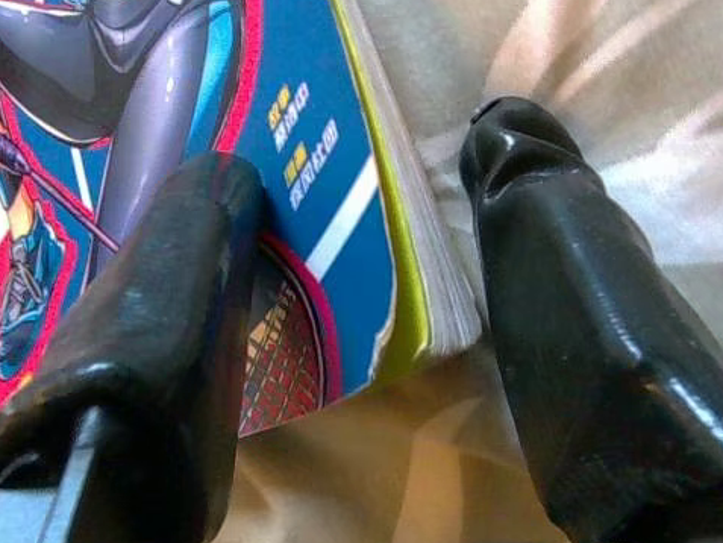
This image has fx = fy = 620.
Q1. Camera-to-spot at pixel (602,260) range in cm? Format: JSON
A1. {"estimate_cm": 6.3}

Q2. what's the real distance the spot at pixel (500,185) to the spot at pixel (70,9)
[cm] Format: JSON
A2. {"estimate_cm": 9.9}

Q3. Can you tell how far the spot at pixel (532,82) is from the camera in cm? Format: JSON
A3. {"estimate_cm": 9.5}

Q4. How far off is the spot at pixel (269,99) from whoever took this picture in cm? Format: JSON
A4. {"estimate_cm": 10.0}

